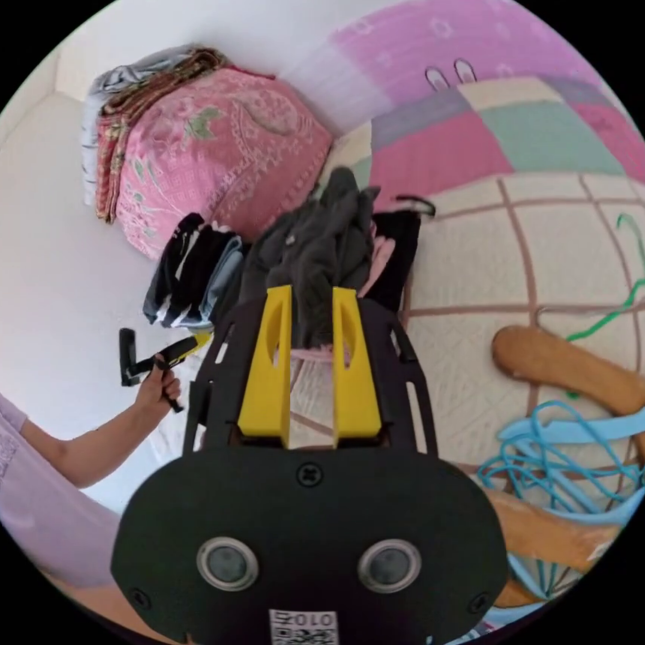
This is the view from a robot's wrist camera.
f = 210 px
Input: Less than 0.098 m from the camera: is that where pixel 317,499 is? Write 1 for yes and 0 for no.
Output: 1
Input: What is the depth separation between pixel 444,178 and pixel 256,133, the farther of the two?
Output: Roughly 0.161 m farther from the camera.
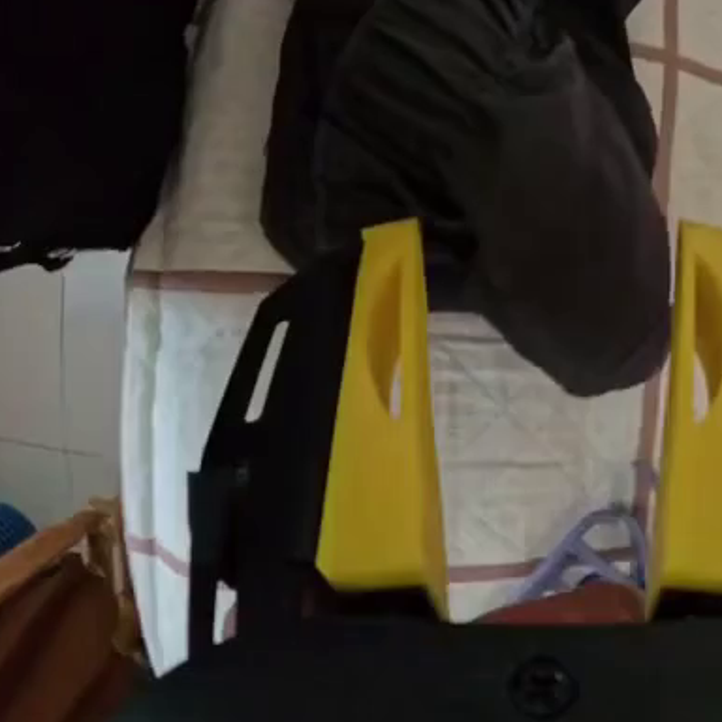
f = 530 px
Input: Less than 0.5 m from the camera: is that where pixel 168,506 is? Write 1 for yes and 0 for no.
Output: 1
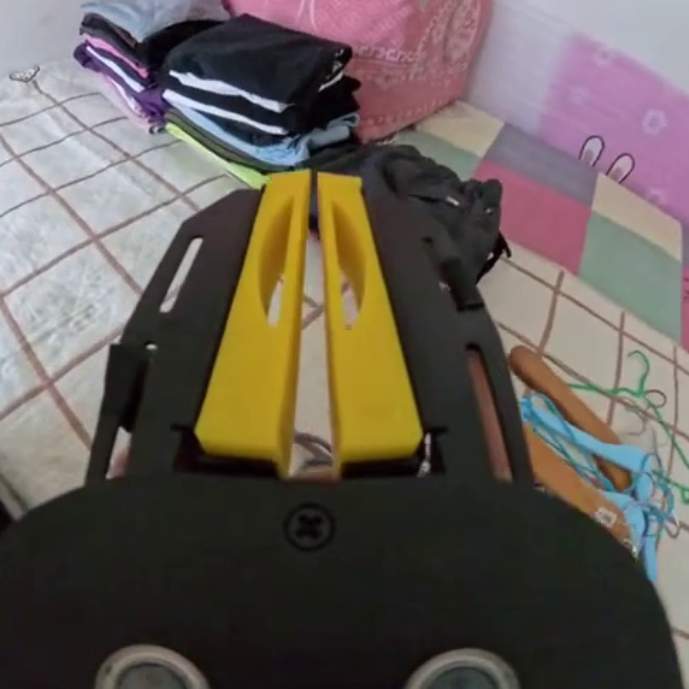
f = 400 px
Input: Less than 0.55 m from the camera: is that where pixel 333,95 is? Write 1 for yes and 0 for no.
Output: 0
